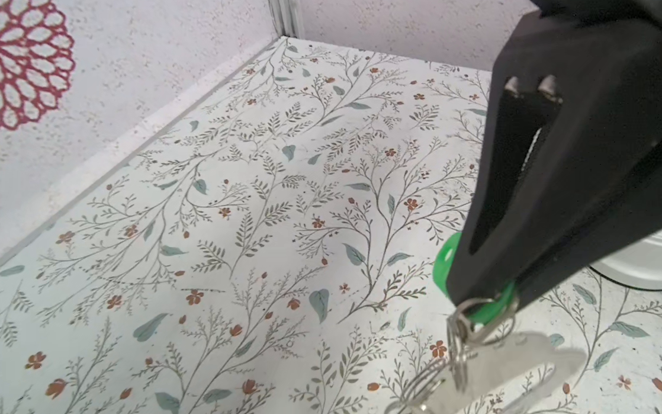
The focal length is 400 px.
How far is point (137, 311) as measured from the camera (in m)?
0.400

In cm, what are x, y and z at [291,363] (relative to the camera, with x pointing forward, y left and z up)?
(33.9, 3.3, -12.5)

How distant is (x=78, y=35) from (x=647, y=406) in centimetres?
69.1

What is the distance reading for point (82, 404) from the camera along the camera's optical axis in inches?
13.57

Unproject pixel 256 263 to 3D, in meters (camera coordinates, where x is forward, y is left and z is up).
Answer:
(0.418, 0.075, -0.056)

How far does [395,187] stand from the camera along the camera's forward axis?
464 mm

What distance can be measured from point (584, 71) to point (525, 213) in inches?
1.29

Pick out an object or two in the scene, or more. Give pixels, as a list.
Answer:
- green-tagged key (444, 262)

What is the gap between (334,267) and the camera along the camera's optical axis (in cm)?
40.0

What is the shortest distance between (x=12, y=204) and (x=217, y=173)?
0.237 m

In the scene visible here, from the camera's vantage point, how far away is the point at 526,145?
12.4 cm

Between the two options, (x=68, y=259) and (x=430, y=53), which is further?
(x=430, y=53)

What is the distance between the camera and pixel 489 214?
12.2 cm

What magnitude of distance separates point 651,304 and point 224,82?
648 mm

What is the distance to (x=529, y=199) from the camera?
96 mm

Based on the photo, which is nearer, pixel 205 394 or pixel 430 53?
pixel 205 394

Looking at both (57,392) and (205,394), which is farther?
(57,392)

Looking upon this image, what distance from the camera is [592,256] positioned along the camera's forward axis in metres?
0.096
